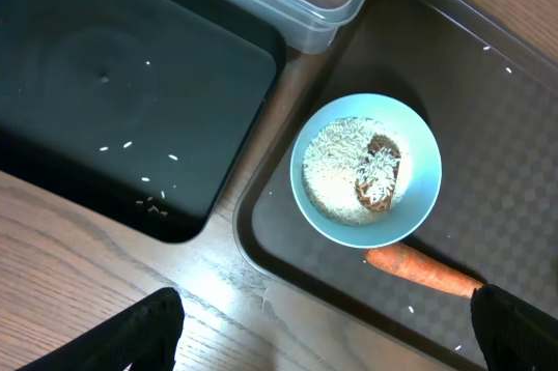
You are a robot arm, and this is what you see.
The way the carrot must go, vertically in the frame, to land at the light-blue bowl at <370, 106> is up.
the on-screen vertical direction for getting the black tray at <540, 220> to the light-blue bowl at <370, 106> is up
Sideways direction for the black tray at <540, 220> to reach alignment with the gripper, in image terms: left.
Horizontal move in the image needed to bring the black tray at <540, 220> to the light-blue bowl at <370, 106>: left.
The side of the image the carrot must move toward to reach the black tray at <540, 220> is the right.
